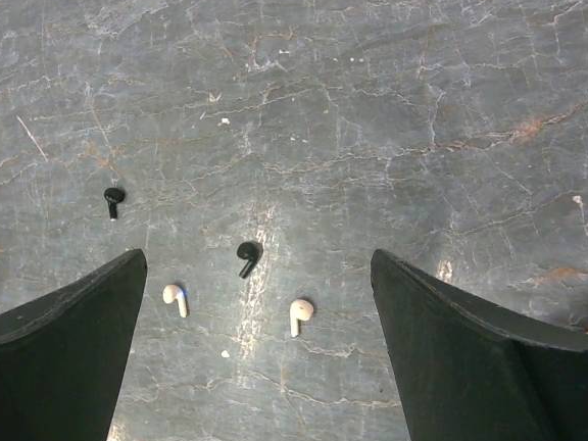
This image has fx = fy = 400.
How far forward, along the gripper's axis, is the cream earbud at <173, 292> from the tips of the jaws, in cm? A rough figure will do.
Around 9 centimeters to go.

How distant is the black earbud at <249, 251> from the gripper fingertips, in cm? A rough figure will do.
18 centimeters in a straight line.

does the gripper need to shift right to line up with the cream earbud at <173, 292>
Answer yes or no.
No

